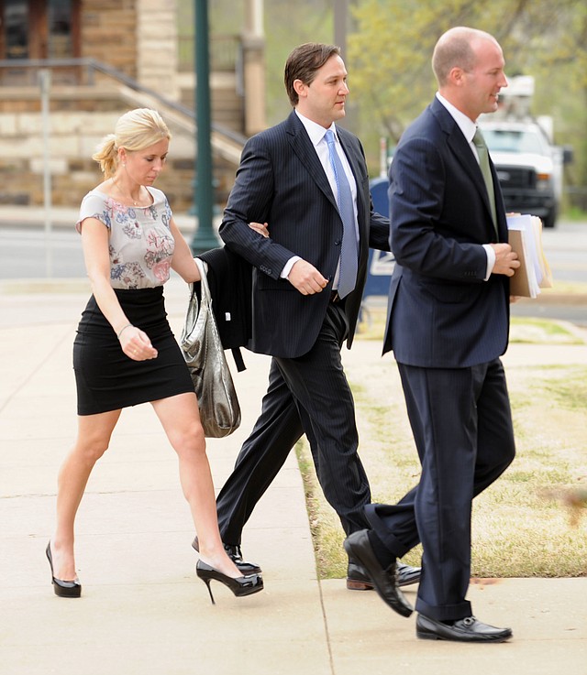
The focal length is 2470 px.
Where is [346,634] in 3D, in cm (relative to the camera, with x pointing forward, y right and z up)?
(830, 18, -100)

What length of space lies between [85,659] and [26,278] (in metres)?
25.1

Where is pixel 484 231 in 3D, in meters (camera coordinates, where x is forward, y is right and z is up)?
(7.89, 0.61, 0.34)

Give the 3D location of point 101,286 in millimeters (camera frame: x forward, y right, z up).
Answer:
(8523, -664, 177)

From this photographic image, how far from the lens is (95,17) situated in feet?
203

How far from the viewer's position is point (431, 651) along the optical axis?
7926 mm

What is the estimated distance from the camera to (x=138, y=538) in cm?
1059

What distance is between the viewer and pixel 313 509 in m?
11.4

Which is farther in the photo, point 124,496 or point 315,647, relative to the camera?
point 124,496

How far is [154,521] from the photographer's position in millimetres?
11102

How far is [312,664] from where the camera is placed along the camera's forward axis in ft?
25.6

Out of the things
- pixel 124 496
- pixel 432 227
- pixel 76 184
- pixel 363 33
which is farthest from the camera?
pixel 363 33

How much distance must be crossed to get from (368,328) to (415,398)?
1482 centimetres

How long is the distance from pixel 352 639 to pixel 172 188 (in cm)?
4561

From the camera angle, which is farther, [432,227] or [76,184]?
[76,184]

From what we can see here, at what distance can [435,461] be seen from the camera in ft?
26.0

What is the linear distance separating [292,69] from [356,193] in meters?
0.54

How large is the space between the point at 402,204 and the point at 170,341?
1600mm

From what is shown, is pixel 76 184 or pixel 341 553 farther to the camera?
pixel 76 184

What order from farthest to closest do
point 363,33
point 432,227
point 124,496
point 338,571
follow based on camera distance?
point 363,33 → point 124,496 → point 338,571 → point 432,227

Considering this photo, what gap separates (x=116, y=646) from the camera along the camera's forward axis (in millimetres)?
8227

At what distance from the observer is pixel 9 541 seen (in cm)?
1066

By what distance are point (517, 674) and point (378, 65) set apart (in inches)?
2336
